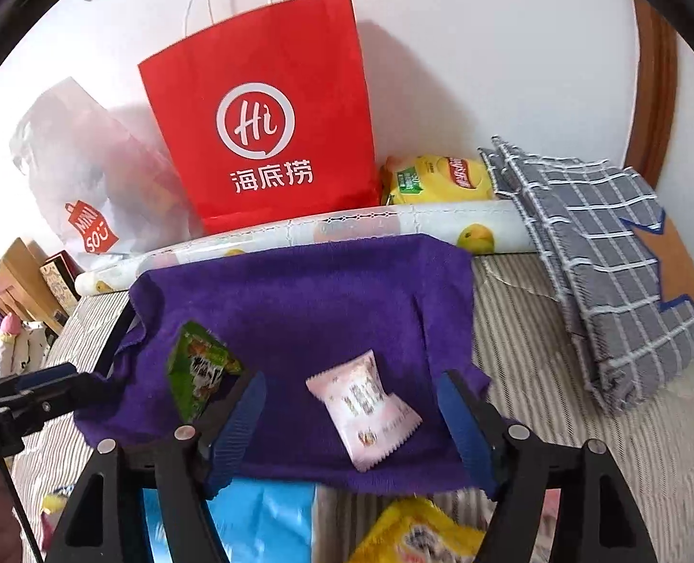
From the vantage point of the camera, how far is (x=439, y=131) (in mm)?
352

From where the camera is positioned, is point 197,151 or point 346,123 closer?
point 346,123

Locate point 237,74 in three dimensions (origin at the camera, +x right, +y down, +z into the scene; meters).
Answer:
(-0.103, -0.198, 0.214)

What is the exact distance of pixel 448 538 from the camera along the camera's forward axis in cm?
10.0

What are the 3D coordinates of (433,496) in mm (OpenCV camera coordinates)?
(54, 134, 143)

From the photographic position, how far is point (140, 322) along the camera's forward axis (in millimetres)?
275

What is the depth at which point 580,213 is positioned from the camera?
246 mm

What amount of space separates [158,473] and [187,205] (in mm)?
393

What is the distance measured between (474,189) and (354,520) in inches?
14.15

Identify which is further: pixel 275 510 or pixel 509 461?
pixel 275 510

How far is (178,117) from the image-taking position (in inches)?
9.55

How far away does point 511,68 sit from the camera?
267 millimetres

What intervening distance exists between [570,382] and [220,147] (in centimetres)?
40.1

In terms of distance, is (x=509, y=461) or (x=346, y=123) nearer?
(x=509, y=461)

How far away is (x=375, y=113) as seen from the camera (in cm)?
34.3

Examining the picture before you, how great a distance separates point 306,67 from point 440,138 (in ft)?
0.729

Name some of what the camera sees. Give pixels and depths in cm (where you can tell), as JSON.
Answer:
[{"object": "green snack packet", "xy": [198, 371], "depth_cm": 18.4}, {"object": "folded checked cloth", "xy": [605, 261]}, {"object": "fruit-print roll", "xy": [404, 228], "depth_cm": 27.6}, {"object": "yellow packet", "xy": [432, 180], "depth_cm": 33.3}, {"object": "purple cloth", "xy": [308, 294], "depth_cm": 27.9}, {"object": "red paper bag", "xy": [270, 123], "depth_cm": 25.4}]

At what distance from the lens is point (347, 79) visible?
0.217m
